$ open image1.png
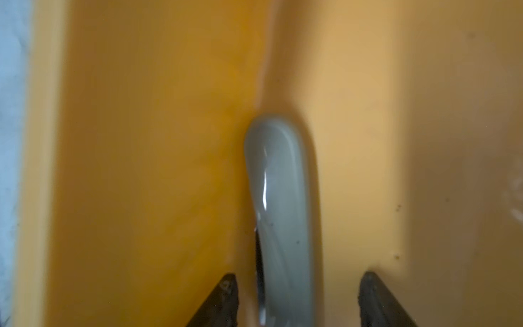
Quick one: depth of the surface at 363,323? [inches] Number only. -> 3.5
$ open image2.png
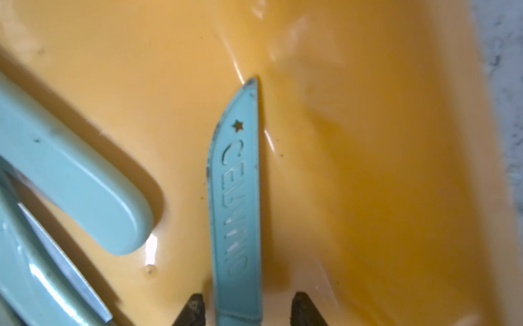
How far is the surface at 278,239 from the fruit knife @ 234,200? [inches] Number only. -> 1.1
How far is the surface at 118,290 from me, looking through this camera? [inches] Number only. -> 3.6
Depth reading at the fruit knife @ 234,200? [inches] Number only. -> 3.4
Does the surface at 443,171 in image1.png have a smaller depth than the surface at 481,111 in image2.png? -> Yep
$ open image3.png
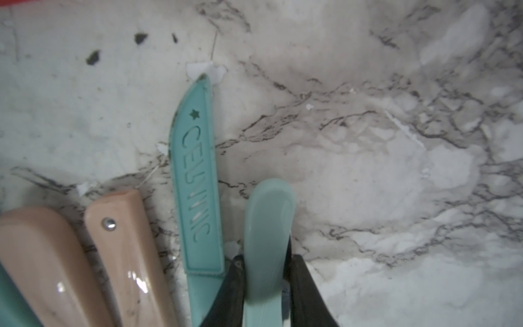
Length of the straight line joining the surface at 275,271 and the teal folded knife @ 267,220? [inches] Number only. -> 0.9
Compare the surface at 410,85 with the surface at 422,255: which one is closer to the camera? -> surface at 410,85
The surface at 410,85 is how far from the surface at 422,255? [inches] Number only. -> 3.8
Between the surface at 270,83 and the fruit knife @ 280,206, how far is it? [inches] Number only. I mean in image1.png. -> 1.7
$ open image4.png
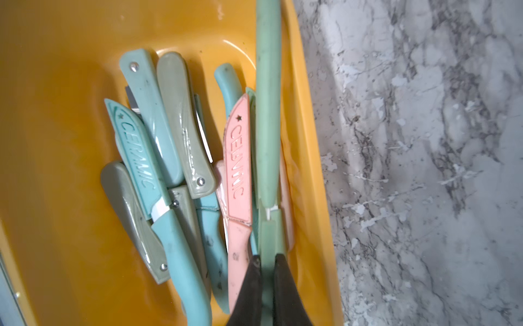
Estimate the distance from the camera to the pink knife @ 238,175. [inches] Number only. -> 4.9
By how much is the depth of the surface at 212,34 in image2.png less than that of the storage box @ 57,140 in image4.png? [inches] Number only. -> 1.2
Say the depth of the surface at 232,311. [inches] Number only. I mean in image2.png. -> 3.6
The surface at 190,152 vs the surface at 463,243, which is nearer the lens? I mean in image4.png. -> surface at 190,152
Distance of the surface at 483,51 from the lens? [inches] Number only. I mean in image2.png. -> 4.1
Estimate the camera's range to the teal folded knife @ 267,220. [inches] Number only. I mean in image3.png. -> 3.4
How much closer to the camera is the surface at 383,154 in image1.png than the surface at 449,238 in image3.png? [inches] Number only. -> 1.2
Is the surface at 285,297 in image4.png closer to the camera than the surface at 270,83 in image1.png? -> Yep
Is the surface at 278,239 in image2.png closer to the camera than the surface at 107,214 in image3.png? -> Nope
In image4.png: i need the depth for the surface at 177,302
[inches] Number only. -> 6.3
